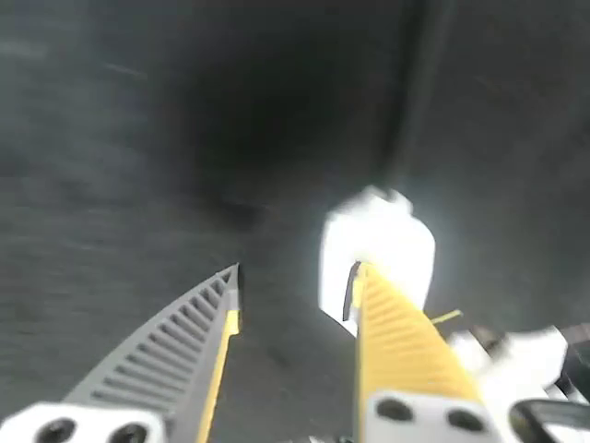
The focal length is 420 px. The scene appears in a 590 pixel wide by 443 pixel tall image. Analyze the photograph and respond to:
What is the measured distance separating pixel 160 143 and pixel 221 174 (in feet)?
0.07

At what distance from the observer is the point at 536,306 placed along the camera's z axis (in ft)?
0.75

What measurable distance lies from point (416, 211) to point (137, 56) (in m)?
0.11

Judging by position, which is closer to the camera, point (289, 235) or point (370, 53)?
point (370, 53)

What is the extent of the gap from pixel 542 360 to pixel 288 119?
235 mm

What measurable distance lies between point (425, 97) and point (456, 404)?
3.45 inches

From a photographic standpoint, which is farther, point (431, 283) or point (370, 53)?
point (431, 283)

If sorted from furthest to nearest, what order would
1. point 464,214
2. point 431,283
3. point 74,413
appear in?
1. point 431,283
2. point 464,214
3. point 74,413

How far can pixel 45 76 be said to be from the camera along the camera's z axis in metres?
0.10

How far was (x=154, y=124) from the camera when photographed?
112 millimetres

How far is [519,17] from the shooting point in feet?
0.39

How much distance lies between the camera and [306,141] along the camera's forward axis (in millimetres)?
127

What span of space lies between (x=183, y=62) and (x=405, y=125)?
2.74 inches

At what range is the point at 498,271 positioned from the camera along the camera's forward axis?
198mm

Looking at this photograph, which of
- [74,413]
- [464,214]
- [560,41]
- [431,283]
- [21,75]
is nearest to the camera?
[74,413]

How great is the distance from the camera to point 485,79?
129 millimetres

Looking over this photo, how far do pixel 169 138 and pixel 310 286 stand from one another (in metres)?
0.09

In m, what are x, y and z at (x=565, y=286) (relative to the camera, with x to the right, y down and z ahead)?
(0.150, 0.038, 0.224)

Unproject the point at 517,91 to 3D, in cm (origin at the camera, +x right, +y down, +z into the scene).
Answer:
(7.5, -4.0, 13.5)

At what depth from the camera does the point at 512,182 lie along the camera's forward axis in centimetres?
16.1

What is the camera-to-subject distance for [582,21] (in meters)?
0.12

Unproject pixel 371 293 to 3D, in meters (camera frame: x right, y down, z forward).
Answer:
(0.023, 0.021, 0.113)
